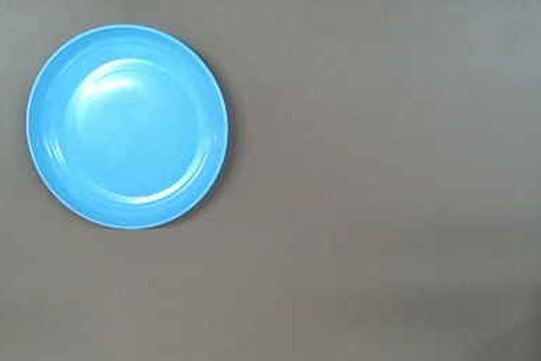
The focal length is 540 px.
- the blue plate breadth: 20.2 centimetres
